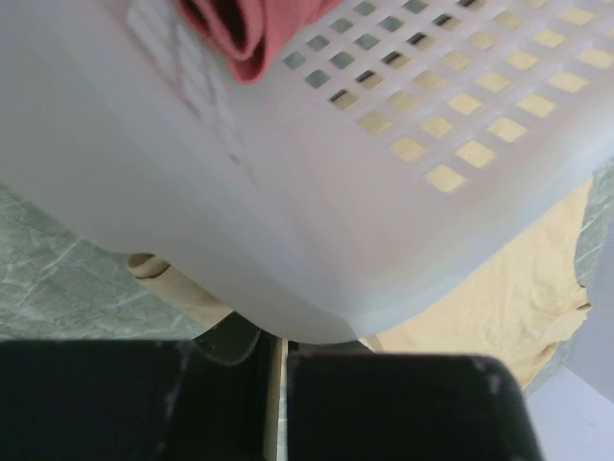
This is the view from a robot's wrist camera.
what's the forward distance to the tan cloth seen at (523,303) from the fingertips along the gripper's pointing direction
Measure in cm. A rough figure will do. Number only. 14
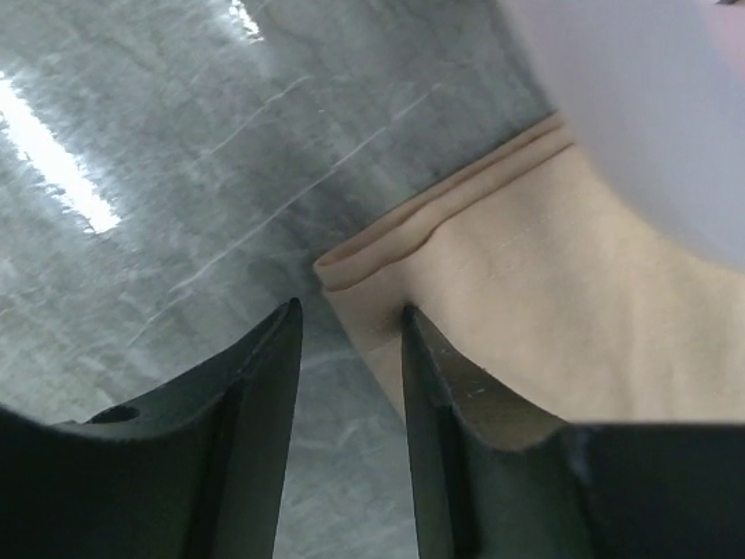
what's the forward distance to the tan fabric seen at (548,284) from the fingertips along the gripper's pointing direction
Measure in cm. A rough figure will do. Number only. 2
